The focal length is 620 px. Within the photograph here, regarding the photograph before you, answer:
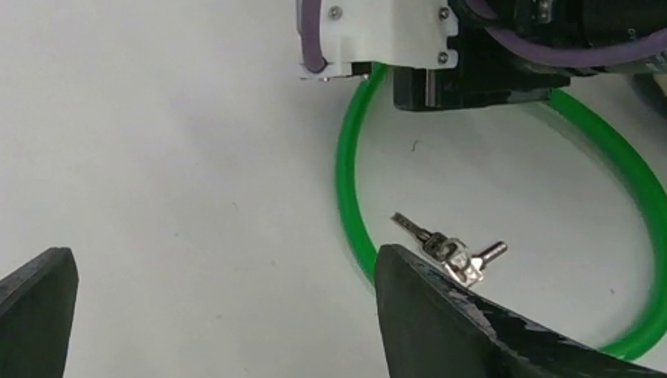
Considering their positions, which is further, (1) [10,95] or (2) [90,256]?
(1) [10,95]

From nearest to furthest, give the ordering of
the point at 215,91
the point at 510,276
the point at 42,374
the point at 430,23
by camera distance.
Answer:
the point at 42,374, the point at 430,23, the point at 510,276, the point at 215,91

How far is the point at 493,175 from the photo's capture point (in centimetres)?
40.3

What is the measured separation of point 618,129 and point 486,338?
37.9 centimetres

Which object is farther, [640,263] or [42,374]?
[640,263]

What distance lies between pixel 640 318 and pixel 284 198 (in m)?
0.202

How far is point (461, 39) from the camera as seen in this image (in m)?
0.296

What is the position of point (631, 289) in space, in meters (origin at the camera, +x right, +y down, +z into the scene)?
(0.160, 0.055, 0.369)

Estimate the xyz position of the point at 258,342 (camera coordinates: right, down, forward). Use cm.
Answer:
(-4.0, 8.0, 32.5)

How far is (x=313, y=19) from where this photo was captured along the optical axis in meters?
0.262

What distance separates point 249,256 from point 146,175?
86mm

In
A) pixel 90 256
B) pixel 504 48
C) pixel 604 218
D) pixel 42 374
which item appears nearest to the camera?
pixel 42 374

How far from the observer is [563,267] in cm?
37.2

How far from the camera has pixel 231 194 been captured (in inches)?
14.74

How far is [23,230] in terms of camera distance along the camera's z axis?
0.344 metres

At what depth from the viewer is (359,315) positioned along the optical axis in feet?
1.118

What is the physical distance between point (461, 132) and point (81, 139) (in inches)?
9.73

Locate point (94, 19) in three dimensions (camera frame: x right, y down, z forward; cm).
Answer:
(-18.1, -12.9, 44.8)

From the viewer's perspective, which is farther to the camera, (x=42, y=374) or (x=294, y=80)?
(x=294, y=80)

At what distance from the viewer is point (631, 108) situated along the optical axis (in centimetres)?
44.5

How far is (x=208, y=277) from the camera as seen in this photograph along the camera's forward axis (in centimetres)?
34.1

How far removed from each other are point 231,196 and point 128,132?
0.085 metres
